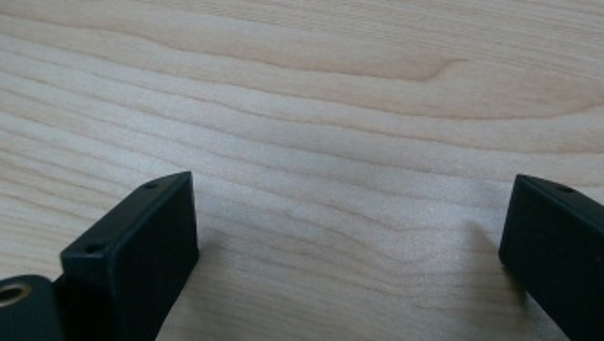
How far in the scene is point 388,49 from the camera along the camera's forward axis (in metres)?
0.144

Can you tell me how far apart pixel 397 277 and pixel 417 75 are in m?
0.071

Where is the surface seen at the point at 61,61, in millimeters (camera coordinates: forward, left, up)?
(150, 92, 42)

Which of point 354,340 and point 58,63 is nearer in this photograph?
point 354,340

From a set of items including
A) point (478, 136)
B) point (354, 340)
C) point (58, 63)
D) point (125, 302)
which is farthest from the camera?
point (58, 63)

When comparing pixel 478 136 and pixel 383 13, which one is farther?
pixel 383 13

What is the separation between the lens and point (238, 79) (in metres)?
0.141

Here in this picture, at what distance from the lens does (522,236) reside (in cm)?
8.7

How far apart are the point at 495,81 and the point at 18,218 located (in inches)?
6.56

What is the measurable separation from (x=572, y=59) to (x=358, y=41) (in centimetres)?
7.7

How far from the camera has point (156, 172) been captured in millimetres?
130

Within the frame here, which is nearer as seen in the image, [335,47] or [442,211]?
[442,211]

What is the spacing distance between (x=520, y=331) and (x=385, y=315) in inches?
1.48

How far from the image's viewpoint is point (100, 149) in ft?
0.439

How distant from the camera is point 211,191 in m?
0.126

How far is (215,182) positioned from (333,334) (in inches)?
2.32

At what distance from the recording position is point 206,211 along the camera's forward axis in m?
0.124

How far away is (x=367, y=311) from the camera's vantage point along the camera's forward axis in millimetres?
109

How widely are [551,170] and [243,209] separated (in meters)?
0.099

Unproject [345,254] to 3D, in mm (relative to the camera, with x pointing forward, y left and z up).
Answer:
(115, -13, -25)

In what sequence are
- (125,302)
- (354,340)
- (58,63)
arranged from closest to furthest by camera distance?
(125,302)
(354,340)
(58,63)

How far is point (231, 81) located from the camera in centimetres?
14.1

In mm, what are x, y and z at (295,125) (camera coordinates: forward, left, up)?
(133, 2, 15)
